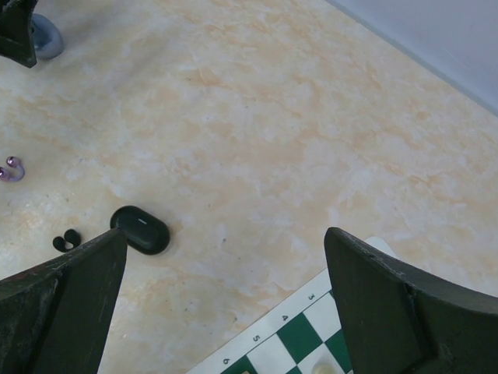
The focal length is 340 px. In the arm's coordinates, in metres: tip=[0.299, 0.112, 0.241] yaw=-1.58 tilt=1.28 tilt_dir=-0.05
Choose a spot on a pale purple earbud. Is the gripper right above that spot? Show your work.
Pale purple earbud: at (1, 173)
Where the gripper would land: (202, 292)
Gap right in the picture ≈ -0.225 m
Gap up in the picture ≈ 0.122 m
Picture right, in the arm's axes = (cos(yaw), sin(yaw)) = (cos(-1.58), sin(-1.58)) = (-0.009, -1.000)
Picture up, in the arm's axes = (-sin(yaw), cos(yaw)) = (1.000, -0.009)
Move = gap right × picture right + gap up × picture up = -0.225 × (-0.009, -1.000) + 0.122 × (1.000, -0.009) = (0.124, 0.224) m
Target = tip + move = (0.299, 0.112) + (0.124, 0.224) = (0.423, 0.336) m
Distance to move = √(0.124² + 0.224²) = 0.256 m
Lined up (within 0.02 m)? 0.256 ≥ 0.02, so no
